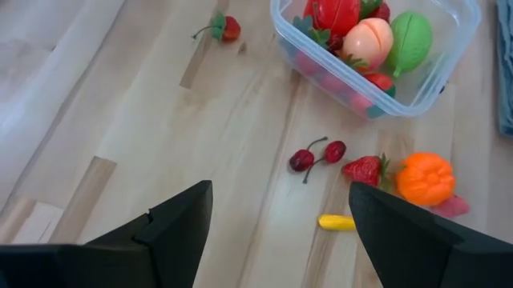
1. Looking at the image, is the strawberry located at (365, 170) situated on the gripper's left or right?
right
2. What advance is still needed to bring the fingertips level with the strawberry located at (365, 170)? Report lengths in millimeters. Just the number.
127
